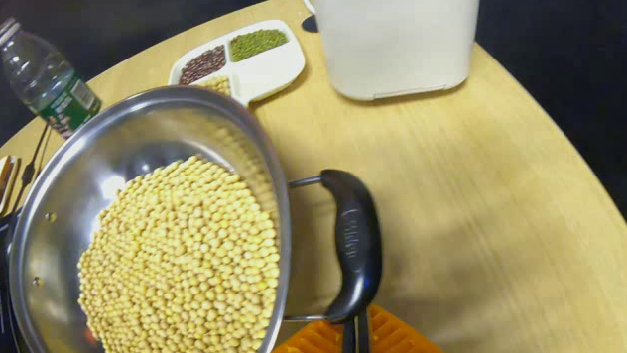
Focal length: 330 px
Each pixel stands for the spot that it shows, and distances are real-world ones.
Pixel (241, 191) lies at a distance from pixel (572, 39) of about 0.728 metres.
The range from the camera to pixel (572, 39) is 0.449 metres.
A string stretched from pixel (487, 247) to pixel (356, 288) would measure 0.107 metres.
